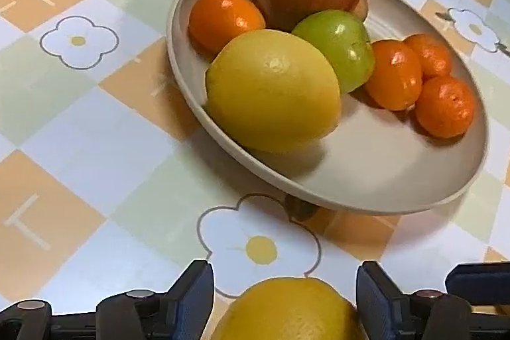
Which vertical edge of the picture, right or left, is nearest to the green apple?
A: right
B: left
A: right
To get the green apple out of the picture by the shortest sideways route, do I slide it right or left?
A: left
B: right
B: right
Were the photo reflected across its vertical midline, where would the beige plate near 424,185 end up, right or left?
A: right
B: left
B: left
